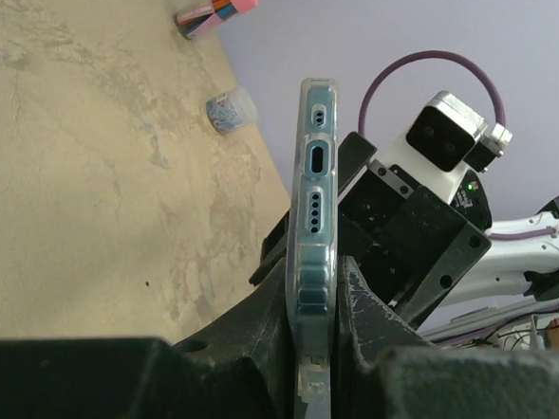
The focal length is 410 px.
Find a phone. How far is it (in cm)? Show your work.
Location: (310, 266)
Edges: (288, 240), (336, 241)
Size in the image = sqrt((336 - 288)^2 + (241 - 240)^2) = 48 px
Physical size ≈ 1.2 cm
Depth = focal length * physical size / size in the image = 410 * 1.2 / 48 = 10.2 cm
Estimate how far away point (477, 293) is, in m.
0.531
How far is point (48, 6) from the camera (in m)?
0.373
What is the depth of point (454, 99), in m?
0.274
